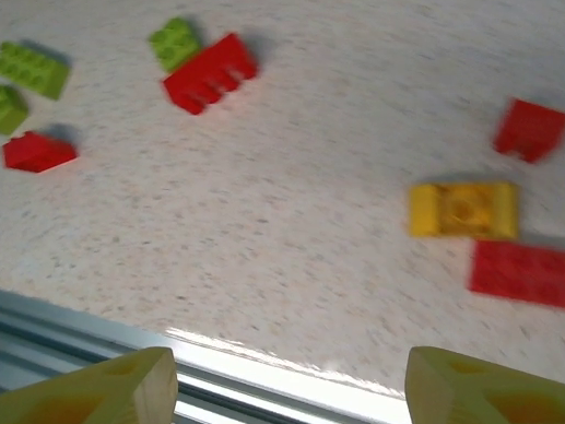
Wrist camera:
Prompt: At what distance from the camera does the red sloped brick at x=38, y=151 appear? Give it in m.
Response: 0.332

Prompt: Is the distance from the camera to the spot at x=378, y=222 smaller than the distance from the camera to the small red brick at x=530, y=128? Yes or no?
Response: no

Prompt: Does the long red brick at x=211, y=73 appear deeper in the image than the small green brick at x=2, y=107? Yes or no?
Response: no

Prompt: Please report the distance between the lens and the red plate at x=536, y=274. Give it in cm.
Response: 23.1

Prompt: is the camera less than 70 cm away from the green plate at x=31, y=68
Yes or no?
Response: yes

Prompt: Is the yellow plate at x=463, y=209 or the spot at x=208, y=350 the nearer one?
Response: yellow plate at x=463, y=209

